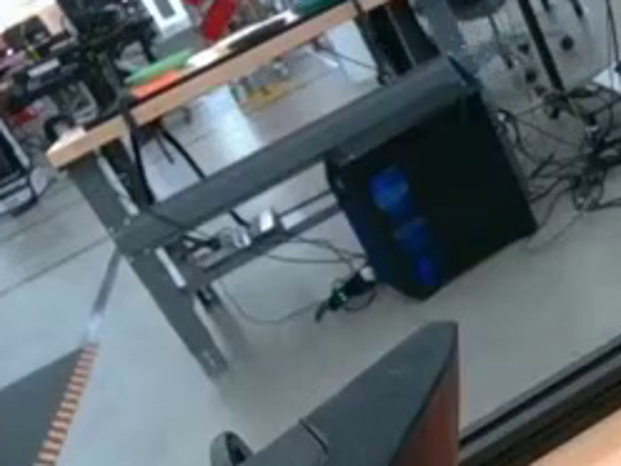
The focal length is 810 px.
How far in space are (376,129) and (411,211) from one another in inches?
10.24

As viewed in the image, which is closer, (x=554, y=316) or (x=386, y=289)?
(x=554, y=316)

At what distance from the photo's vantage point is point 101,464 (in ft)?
8.352

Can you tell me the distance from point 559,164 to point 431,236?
2.070ft

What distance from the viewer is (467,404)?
6.146 ft

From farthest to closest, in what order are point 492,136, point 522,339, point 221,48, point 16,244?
point 16,244 → point 221,48 → point 492,136 → point 522,339

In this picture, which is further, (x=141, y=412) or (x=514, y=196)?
(x=141, y=412)

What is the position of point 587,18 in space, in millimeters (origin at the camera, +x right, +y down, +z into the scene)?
(1369, -1074, 3856)

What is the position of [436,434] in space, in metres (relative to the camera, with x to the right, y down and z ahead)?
(0.013, 0.021, 0.083)

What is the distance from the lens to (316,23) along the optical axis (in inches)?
93.62

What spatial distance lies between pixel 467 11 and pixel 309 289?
1707mm

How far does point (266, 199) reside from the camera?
2.908m

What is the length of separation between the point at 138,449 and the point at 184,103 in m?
1.002

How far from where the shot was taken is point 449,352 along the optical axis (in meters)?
0.092

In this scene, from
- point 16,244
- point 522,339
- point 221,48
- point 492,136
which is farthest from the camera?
point 16,244

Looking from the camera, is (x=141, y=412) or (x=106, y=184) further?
(x=141, y=412)

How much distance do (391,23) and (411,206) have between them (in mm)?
757

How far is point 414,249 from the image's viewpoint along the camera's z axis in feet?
7.914

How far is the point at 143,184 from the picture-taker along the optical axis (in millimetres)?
2505

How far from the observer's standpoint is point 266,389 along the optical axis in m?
2.437

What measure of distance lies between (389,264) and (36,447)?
1.315 metres

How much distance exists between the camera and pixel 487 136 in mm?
2360

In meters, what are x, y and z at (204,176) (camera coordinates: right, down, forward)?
(-0.335, -0.188, 2.837)
